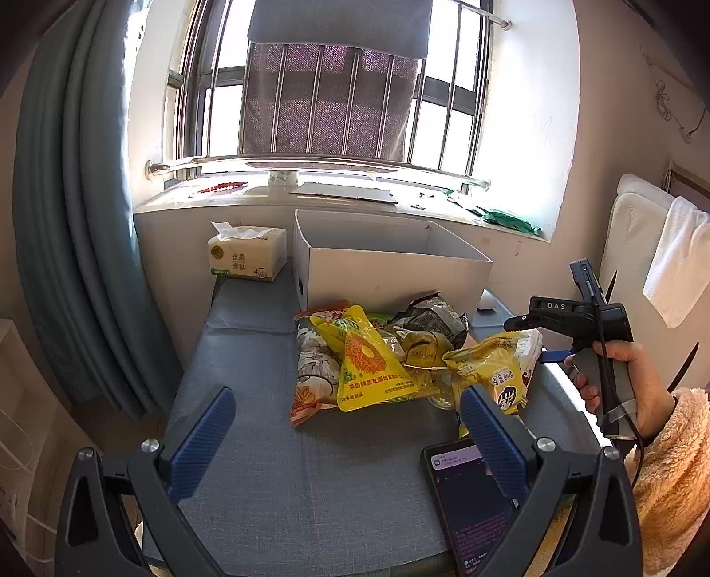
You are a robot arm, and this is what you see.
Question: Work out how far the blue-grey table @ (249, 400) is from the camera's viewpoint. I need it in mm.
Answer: 269 mm

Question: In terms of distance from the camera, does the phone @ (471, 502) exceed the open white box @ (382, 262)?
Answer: No

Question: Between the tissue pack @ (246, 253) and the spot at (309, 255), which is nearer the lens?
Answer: The spot at (309, 255)

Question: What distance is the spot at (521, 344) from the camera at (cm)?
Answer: 32.4 cm

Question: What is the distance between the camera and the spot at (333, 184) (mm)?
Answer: 812 mm

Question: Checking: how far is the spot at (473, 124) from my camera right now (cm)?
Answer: 89.6 cm

